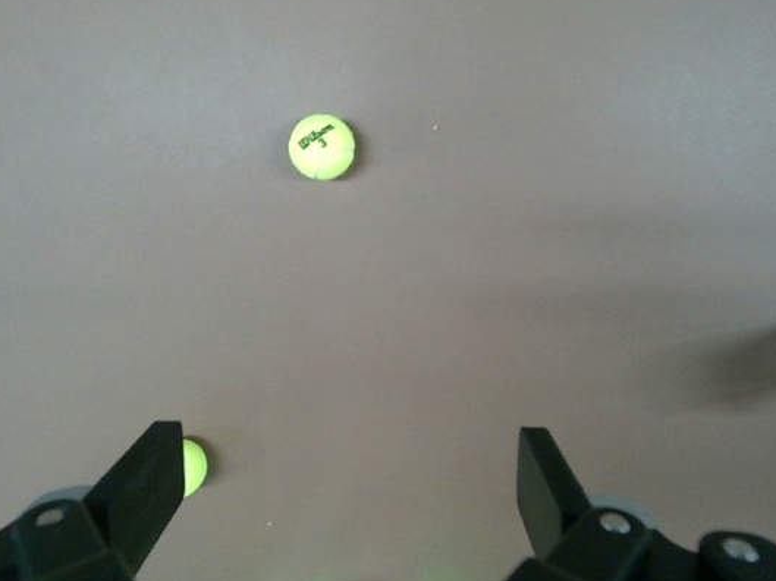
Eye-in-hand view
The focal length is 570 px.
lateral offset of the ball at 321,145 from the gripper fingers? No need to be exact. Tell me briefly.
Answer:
Maybe 0.06 m to the left.
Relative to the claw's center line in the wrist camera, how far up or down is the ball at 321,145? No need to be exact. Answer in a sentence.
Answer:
Offset is 0.12 m up.
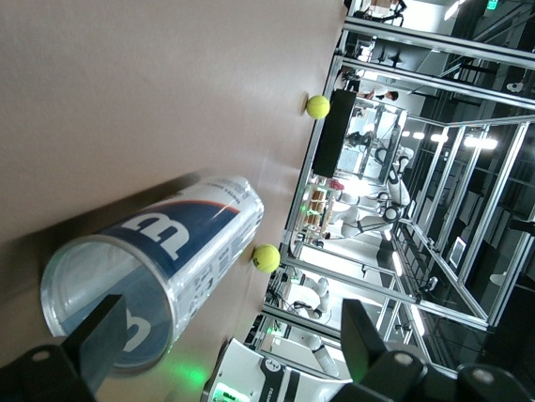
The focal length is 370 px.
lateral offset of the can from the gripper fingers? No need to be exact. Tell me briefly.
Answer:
Maybe 0.04 m to the left.
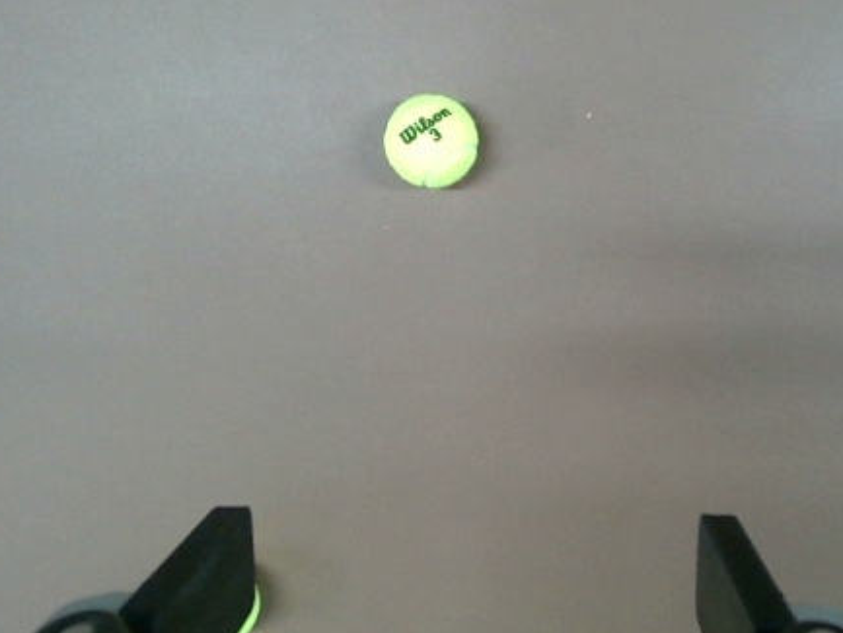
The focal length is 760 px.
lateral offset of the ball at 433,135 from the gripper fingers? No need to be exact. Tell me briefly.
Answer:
Maybe 0.05 m to the left.
